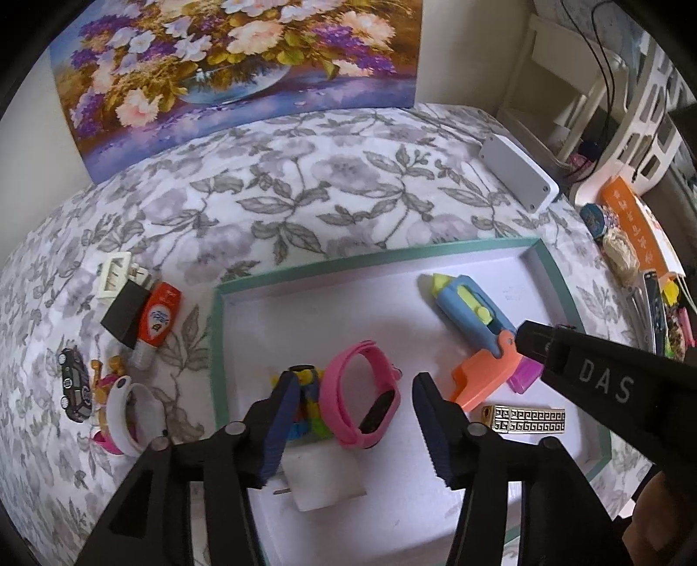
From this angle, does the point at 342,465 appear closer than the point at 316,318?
Yes

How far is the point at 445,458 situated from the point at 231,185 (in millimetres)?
300

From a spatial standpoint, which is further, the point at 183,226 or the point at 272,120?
the point at 272,120

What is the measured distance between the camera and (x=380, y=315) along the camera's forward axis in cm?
19.7

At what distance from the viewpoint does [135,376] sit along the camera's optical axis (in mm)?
166

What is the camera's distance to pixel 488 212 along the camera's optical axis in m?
0.25

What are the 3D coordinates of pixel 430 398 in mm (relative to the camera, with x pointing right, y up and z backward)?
(29, -34, -93)

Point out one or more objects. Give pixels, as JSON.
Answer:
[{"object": "pink band", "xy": [363, 402]}]

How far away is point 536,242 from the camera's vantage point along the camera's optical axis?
0.21m

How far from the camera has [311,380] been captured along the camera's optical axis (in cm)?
14.2

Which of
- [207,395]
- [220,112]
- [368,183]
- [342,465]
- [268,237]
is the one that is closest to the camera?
[342,465]

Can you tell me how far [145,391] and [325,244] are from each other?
20.0 cm

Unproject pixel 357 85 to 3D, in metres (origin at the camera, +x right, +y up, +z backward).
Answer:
(0.007, 0.330, -0.299)

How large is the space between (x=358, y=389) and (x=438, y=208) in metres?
0.19

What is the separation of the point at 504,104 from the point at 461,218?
1.464 feet

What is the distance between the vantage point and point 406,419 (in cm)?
16.7

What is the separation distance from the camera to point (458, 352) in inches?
7.38

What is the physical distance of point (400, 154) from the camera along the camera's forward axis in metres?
0.28
